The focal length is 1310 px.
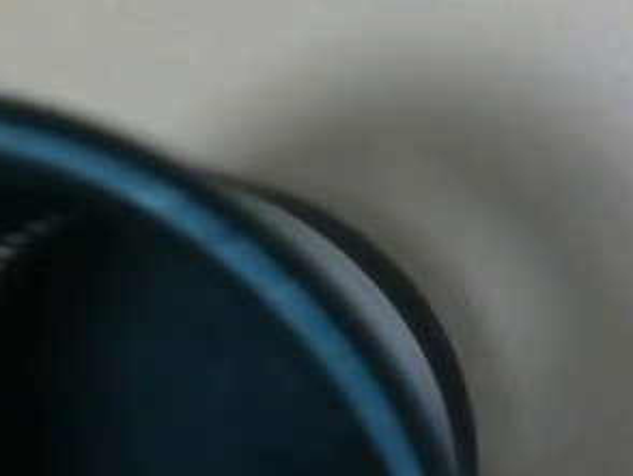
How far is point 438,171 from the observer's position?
18.1 centimetres

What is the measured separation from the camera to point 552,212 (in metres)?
0.180

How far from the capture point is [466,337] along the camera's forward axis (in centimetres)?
17.8

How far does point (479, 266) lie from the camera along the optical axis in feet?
0.589

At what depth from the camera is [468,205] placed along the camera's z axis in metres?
0.180

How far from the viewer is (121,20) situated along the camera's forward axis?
18.6 cm

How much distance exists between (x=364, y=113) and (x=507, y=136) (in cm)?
2.0

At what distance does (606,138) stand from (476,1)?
2.6 cm

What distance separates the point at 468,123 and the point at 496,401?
0.038 m

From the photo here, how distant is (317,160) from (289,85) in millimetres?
11

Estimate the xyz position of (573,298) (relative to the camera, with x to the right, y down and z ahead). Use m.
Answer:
(0.035, 0.008, 0.178)

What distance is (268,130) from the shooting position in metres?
0.183

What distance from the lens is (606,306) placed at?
0.178 metres

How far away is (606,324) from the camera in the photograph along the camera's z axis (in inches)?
7.00

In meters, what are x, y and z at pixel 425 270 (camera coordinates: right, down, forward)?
(0.015, 0.004, 0.180)

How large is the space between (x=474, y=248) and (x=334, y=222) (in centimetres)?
2.0

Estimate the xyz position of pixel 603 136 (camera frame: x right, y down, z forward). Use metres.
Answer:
(0.040, -0.014, 0.180)

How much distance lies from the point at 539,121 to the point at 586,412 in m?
0.040
